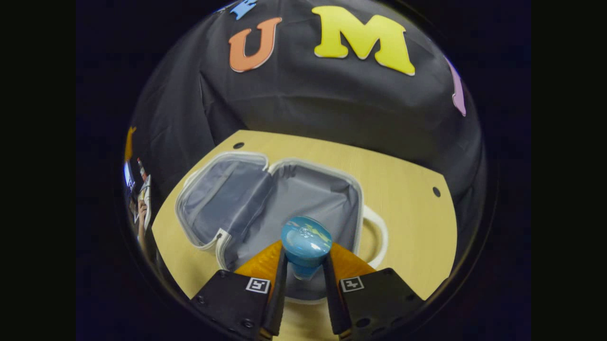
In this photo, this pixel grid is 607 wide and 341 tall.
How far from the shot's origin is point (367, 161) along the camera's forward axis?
478mm

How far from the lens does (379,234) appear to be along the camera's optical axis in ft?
0.907

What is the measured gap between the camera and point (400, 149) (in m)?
0.485

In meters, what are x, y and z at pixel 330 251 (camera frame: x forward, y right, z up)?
(0.113, 0.022, -0.078)

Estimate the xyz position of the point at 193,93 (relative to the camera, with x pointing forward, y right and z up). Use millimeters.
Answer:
(511, -601, 489)

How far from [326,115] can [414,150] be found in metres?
0.378

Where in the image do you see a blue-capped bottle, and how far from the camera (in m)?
[306,241], 0.103 m

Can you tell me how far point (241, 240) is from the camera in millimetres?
256

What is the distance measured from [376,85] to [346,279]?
1.685 feet

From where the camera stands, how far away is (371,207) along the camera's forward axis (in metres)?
0.337

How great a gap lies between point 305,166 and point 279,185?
3.44 inches

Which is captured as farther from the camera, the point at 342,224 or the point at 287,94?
the point at 287,94

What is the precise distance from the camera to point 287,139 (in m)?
0.584

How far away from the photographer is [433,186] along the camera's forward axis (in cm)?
38.2

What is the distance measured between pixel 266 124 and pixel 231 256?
61.0cm

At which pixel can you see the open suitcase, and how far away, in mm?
[246,199], 292 mm

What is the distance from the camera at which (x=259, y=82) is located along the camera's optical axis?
500mm

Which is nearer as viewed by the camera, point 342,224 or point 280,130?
point 342,224
